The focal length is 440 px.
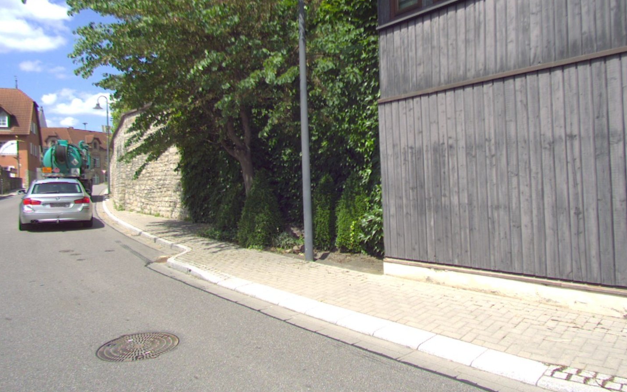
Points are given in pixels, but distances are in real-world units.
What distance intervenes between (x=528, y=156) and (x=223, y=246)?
646 cm

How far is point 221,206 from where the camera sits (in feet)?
34.5

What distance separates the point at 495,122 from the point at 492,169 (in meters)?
0.53

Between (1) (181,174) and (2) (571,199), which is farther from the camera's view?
(1) (181,174)

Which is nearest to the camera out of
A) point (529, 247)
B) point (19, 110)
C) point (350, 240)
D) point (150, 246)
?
point (529, 247)

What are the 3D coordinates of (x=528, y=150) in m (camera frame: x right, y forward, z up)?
(2.36, 4.75, 0.49)

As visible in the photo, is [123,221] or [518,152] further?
[123,221]

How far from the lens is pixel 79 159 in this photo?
24182 mm

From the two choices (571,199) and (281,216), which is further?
(281,216)

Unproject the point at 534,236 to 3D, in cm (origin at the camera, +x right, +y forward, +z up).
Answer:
(239, 472, -42)

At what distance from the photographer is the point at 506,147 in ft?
16.3

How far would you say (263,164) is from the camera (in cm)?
1113

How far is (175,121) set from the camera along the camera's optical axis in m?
12.7

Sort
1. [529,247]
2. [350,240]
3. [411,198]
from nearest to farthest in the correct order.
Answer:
[529,247], [411,198], [350,240]

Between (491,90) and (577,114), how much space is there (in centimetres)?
98

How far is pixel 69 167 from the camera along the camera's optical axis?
78.2ft

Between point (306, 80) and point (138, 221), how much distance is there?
8885 mm

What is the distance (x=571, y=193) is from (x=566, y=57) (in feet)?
4.44

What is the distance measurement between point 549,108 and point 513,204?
1.09 meters

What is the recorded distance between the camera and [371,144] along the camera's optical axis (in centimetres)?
884

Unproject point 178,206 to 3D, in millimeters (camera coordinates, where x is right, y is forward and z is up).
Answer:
(-4412, 14562, -337)

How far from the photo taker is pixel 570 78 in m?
4.38

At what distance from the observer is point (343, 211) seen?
335 inches
